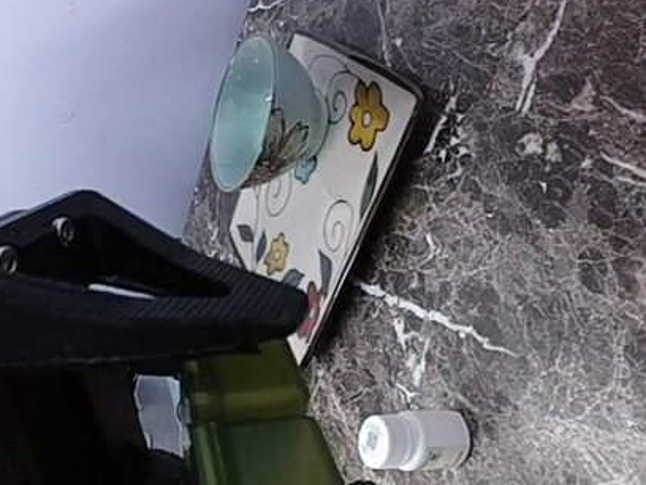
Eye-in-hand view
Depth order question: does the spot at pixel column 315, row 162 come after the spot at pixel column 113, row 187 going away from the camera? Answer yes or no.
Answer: no
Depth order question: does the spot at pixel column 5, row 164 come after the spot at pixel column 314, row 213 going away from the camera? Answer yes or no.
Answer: yes
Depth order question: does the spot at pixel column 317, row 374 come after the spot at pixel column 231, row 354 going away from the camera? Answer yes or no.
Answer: yes
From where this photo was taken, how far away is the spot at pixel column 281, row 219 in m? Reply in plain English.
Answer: The camera is separated from the spot at pixel column 281, row 219 by 0.449 meters.
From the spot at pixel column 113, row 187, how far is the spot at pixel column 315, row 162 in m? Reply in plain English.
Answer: Straight-line distance, the spot at pixel column 113, row 187 to the spot at pixel column 315, row 162: 0.409 meters.
